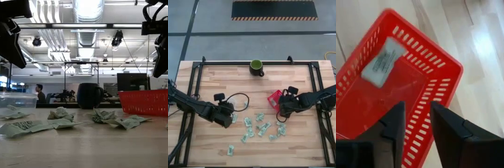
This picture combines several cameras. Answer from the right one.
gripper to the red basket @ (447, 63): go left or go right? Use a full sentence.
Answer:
In this image, the red basket @ (447, 63) sits on the gripper's right.
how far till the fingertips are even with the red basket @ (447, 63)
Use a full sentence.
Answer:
The forward offset of the red basket @ (447, 63) from the gripper's fingertips along the tool axis is 3 in.
